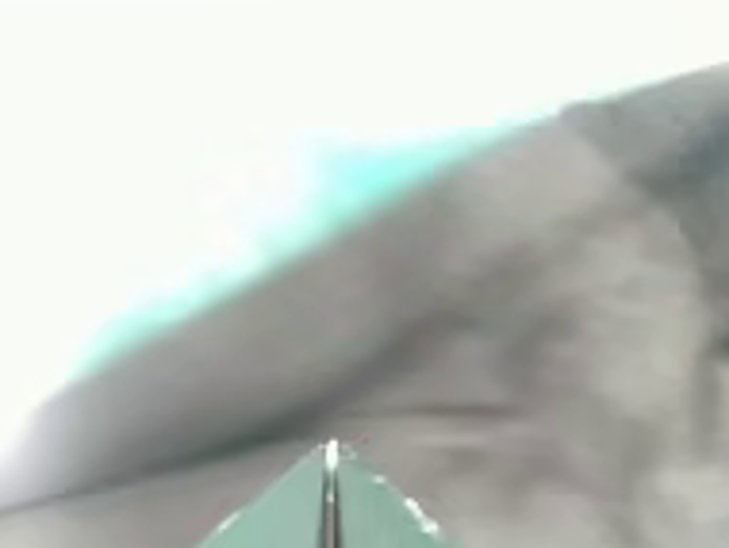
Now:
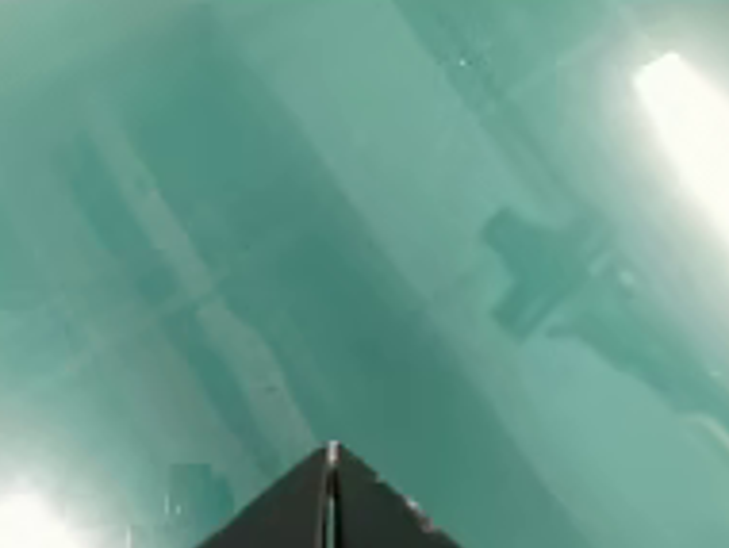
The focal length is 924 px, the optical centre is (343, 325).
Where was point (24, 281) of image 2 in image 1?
out of view
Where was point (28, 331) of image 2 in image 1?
out of view
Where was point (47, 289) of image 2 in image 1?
out of view
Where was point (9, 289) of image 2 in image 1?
out of view
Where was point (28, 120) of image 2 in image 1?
out of view
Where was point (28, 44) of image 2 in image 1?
out of view
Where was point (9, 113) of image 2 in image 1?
out of view
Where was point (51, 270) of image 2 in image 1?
out of view
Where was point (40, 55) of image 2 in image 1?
out of view
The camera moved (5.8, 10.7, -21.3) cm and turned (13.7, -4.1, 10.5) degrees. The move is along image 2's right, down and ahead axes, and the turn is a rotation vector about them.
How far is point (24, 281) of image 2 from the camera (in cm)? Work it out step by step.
Same point in image 1: out of view, so can't triangulate
Estimated depth ≈ 46.5 cm
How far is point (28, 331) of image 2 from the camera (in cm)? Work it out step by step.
Same point in image 1: out of view, so can't triangulate
Estimated depth ≈ 45.7 cm
